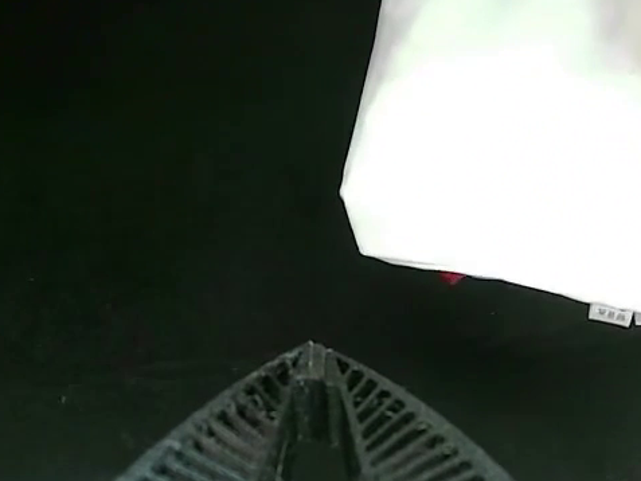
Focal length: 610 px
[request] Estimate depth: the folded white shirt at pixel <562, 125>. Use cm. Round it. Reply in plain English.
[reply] Relative to the camera, the folded white shirt at pixel <562, 125> sits at a depth of 23cm.
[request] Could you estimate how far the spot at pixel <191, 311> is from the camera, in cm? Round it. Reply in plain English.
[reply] From the viewpoint of this photo, the spot at pixel <191, 311> is 29cm away.
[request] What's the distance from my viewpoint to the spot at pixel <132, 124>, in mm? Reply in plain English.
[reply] Looking through the camera, the spot at pixel <132, 124> is about 313mm away.
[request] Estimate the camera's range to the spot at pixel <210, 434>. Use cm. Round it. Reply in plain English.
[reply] The spot at pixel <210, 434> has a depth from the camera of 10cm.
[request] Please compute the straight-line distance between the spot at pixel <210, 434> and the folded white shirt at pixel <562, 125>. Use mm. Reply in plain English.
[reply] The direct distance between the spot at pixel <210, 434> and the folded white shirt at pixel <562, 125> works out to 180mm.
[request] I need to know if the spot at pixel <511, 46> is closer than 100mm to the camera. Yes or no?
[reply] no
